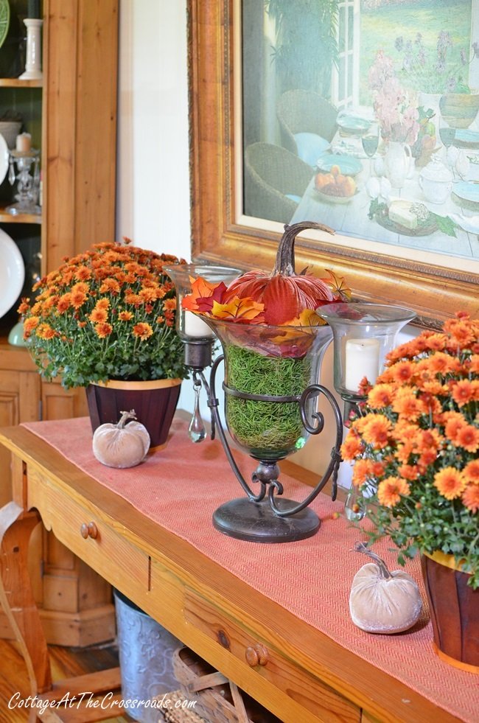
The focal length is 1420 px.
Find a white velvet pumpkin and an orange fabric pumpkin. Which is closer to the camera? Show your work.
White velvet pumpkin: at (383, 597), depth ≈ 194.7 cm
Orange fabric pumpkin: at (284, 283), depth ≈ 225.0 cm
Depths: 194.7 < 225.0
Closer to the camera: white velvet pumpkin
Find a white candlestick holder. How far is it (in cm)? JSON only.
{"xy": [33, 50], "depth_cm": 343.6}
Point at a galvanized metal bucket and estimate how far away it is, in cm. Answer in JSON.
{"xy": [143, 659], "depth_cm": 294.3}
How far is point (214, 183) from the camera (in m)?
2.914
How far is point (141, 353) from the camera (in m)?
2.623
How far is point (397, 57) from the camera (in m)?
2.322
